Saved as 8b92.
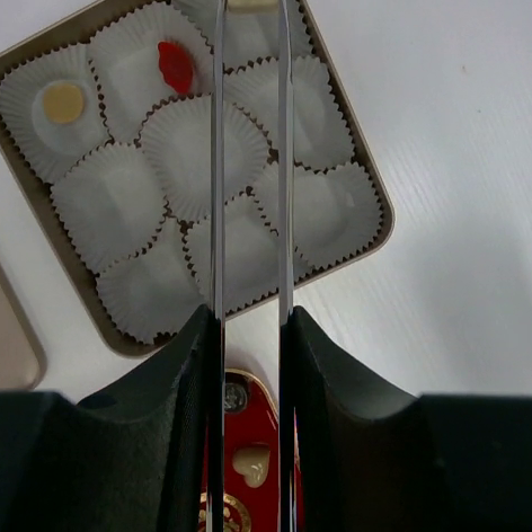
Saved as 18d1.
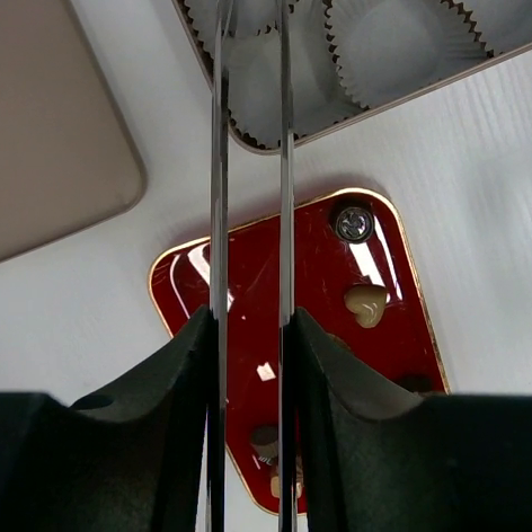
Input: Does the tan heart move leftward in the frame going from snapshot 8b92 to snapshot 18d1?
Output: No
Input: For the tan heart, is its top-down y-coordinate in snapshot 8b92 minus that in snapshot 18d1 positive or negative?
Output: Positive
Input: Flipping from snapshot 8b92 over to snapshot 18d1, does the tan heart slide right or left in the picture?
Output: Right
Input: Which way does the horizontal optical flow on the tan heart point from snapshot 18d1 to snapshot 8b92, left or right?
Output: Left
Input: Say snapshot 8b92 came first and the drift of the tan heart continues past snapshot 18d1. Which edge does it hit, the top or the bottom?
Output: The top
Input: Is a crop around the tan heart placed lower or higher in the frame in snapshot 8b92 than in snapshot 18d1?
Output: Lower
